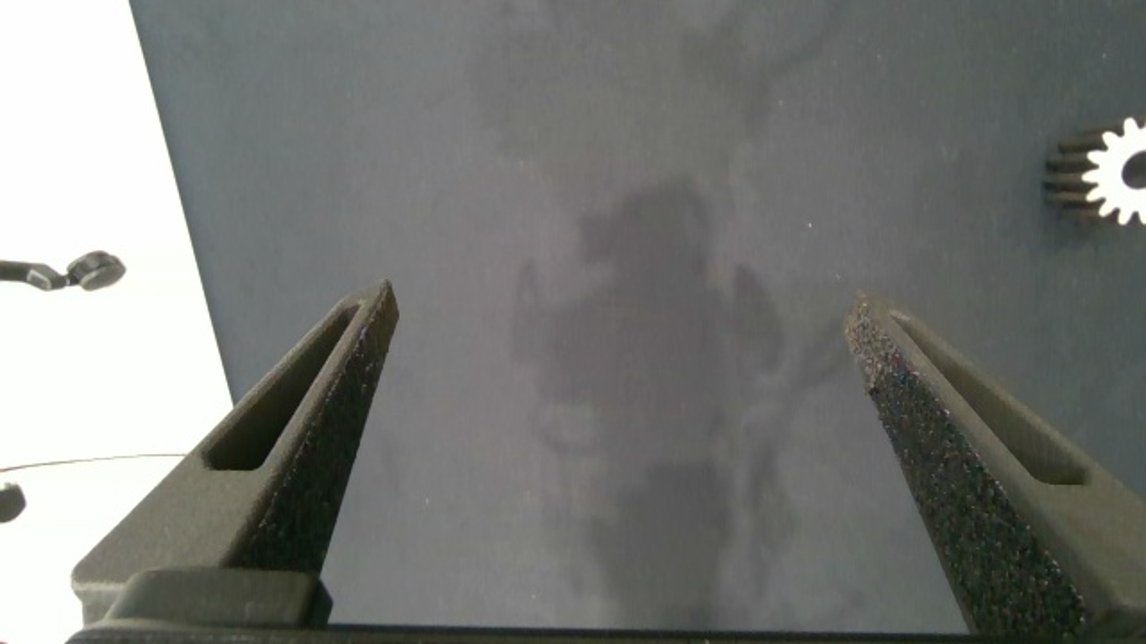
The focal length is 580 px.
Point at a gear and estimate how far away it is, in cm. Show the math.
Location: (1093, 186)
Edge pixels: (1095, 131), (1095, 215)
Apparent size = 215 - 131 = 84 px
Actual size ≈ 3.4 cm
Depth = focal length * actual size / apparent size = 580 * 3.4 / 84 = 23.5 cm
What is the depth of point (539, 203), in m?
0.290
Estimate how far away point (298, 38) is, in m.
0.288
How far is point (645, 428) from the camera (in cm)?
30.8
